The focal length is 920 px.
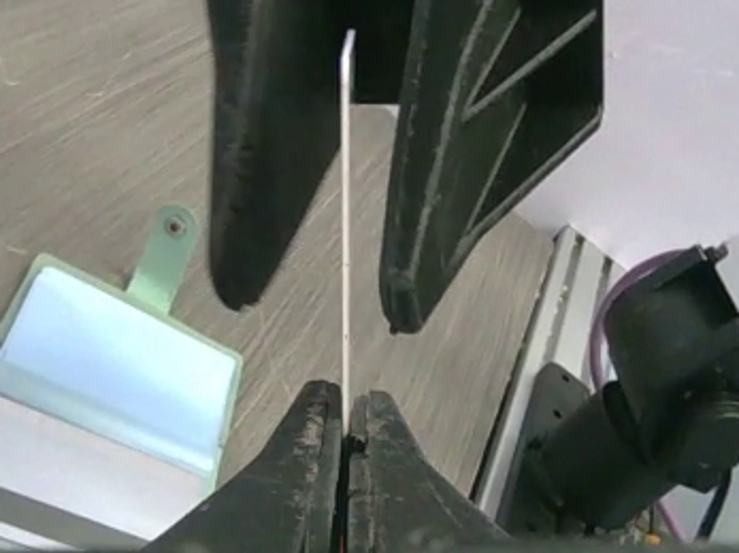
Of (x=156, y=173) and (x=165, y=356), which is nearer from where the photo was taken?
(x=165, y=356)

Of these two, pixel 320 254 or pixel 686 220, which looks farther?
pixel 686 220

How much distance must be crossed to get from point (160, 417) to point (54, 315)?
61 millimetres

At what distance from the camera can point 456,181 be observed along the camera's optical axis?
158 mm

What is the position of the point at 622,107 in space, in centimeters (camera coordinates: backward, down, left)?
(-70.6, -12.9, -19.3)

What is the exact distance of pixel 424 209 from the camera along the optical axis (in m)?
0.15

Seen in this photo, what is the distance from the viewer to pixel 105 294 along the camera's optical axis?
1.308 feet

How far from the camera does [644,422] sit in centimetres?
42.7

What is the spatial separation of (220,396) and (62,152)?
0.530ft

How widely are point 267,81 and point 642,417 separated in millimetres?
322

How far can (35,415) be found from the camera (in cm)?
33.6

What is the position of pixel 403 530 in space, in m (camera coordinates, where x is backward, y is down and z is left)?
(-0.087, 0.024, -0.003)

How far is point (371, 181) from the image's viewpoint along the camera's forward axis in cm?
61.6

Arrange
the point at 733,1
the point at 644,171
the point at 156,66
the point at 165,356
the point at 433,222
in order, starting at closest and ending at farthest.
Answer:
the point at 433,222 < the point at 165,356 < the point at 156,66 < the point at 733,1 < the point at 644,171

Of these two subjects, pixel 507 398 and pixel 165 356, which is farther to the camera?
pixel 507 398

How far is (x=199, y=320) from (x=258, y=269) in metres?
0.29

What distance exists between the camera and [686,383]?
0.41 m

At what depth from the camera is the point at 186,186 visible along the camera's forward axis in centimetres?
50.4

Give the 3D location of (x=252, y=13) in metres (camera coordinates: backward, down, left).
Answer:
(-0.159, -0.045, 0.020)

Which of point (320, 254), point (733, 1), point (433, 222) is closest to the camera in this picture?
point (433, 222)

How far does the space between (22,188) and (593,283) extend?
0.44 metres

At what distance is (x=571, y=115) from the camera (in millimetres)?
194

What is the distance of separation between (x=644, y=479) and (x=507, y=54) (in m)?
0.33
